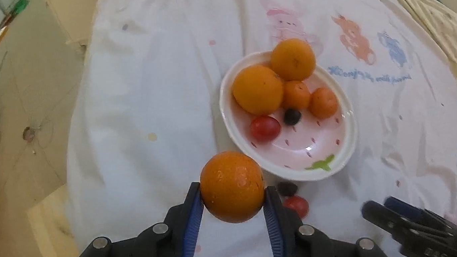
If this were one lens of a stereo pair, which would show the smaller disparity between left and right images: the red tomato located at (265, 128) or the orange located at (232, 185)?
the red tomato
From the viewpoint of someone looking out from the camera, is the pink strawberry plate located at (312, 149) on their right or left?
right
